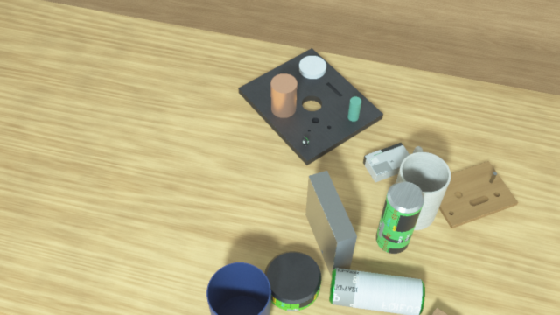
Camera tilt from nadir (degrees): 36
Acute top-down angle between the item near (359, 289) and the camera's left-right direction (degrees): 8
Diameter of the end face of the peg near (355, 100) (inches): 0.8
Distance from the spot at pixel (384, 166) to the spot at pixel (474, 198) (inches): 6.1
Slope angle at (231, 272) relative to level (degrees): 89
